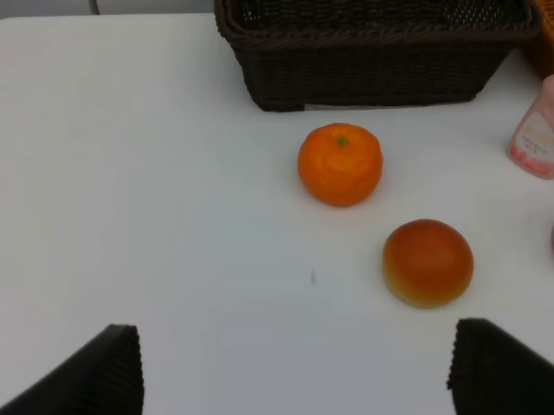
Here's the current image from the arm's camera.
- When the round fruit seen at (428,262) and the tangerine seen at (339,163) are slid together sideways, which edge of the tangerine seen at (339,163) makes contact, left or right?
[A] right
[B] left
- A
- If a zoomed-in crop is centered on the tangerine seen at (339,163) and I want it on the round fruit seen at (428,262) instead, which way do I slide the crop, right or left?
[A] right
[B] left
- A
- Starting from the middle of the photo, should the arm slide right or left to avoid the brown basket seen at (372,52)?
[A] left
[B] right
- A
